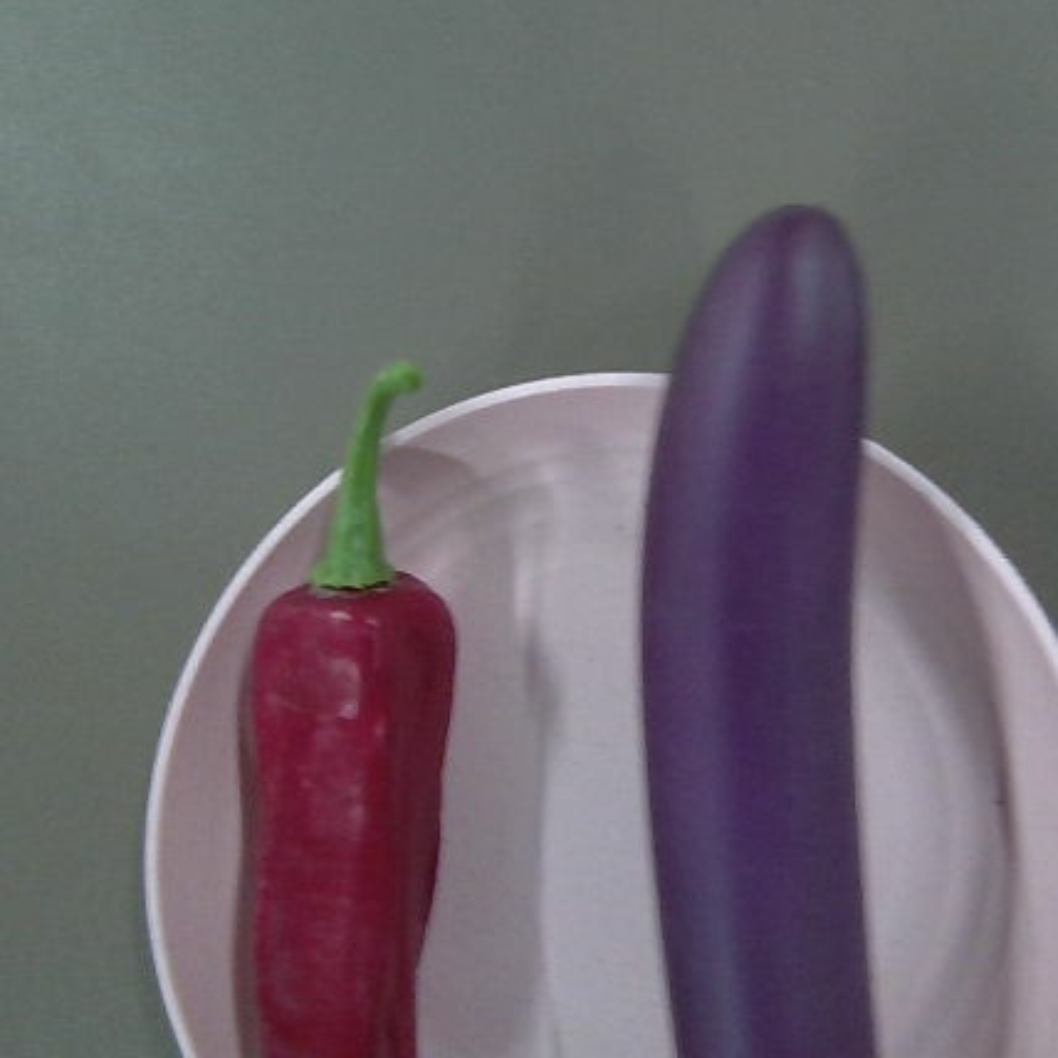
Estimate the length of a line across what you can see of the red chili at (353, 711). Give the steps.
Physical span ≈ 4.3 cm
Endpoints: (247, 704), (449, 718)
Apparent span = √((449 − 247)² + (718 − 704)²) = 202 px
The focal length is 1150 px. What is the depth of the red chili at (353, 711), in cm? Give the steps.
Depth = focal length × physical span ÷ apparent span = 1150 × 4.3 ÷ 202 = 24.5 cm
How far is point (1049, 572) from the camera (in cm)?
25.4
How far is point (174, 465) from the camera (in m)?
0.288
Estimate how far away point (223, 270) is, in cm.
28.9
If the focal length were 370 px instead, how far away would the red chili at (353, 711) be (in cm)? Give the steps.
Depth = focal length × physical span ÷ apparent span = 370 × 4.3 ÷ 202 = 7.9 cm
